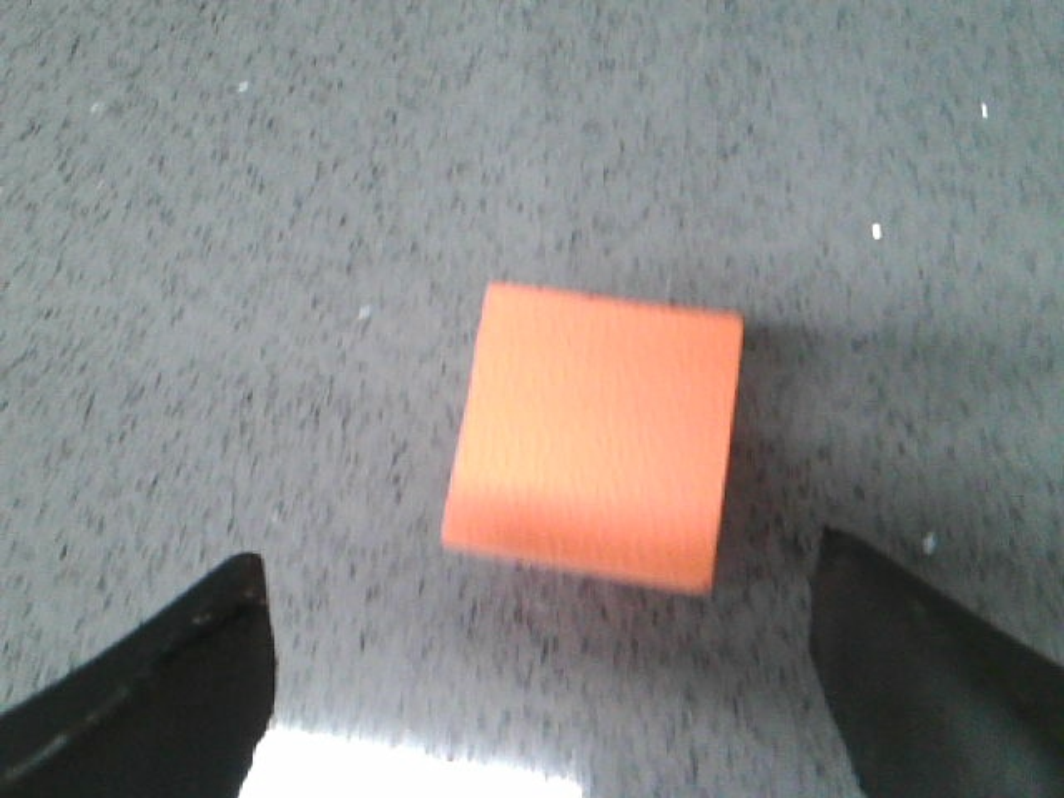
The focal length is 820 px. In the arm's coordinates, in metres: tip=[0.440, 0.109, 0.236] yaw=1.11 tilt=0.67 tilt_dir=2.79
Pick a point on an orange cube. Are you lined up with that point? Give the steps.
Orange cube: at (596, 436)
Where the gripper would land if lowered vertically: (585, 621)
Offset right in the picture: about 0.007 m
Offset up in the picture: about 0.038 m
Picture right, in the arm's axes = (cos(yaw), sin(yaw)) = (cos(1.11), sin(1.11)) = (0.445, 0.896)
Picture up, in the arm's axes = (-sin(yaw), cos(yaw)) = (-0.896, 0.445)
Move = offset right * picture right + offset up * picture up = 0.007 * (0.445, 0.896) + 0.038 * (-0.896, 0.445) = (-0.031, 0.023) m
New position = tip + move = (0.440, 0.109) + (-0.031, 0.023) = (0.409, 0.132) m
Distance to move = sqrt((-0.031)^2 + 0.023^2) = 0.039 m
Lined up (within 0.02 m)? 0.039 >= 0.02, so no
